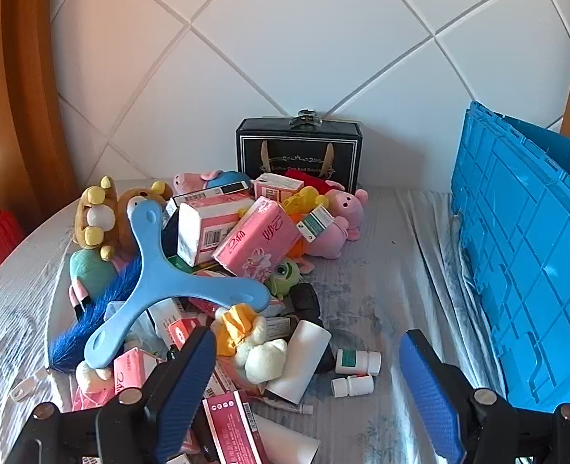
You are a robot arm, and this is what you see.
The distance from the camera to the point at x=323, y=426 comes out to 31.9 centimetres.
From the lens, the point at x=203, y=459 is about 26.9 centimetres away.
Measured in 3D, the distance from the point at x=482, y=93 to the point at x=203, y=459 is 80.7 centimetres.
